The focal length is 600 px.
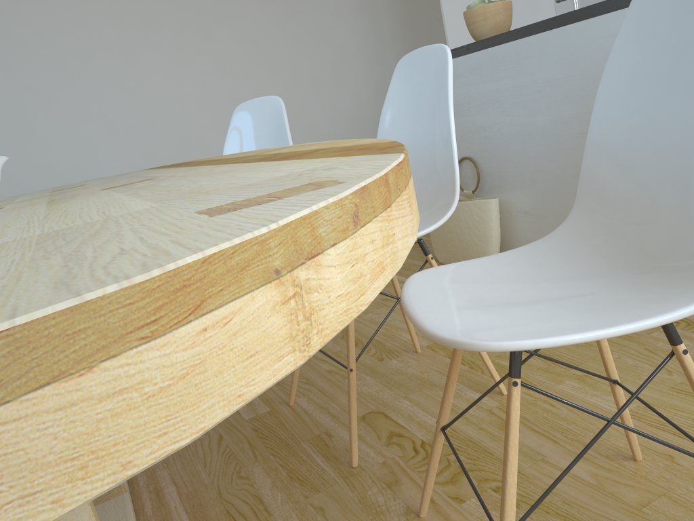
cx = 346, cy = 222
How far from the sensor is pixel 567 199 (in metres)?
2.19

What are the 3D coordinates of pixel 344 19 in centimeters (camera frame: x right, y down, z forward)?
(-2, -170, 503)

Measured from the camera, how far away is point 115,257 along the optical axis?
27 centimetres

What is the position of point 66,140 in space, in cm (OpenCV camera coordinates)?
(-196, -57, 418)

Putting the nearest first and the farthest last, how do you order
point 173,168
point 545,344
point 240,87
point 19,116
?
point 545,344, point 173,168, point 19,116, point 240,87

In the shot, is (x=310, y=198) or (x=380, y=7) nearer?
(x=310, y=198)

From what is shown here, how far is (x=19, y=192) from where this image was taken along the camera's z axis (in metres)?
4.08

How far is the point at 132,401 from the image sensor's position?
0.21 metres

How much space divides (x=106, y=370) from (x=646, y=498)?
3.78 ft

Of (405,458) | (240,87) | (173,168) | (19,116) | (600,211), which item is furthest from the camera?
(240,87)

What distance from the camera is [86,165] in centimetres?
425

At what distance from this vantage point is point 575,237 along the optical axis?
1.05 metres

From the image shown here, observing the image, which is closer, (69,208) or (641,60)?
(69,208)

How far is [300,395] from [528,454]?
72cm

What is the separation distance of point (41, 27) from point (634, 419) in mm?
4234

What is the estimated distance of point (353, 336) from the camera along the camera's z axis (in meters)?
1.39

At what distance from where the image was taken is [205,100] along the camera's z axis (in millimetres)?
4577

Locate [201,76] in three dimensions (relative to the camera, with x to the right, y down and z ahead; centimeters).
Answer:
(-110, -111, 455)

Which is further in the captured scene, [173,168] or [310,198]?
[173,168]

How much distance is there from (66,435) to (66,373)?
0.07 feet

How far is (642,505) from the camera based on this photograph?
106 cm

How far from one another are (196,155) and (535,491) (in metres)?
3.88

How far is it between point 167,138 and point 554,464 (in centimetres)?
387
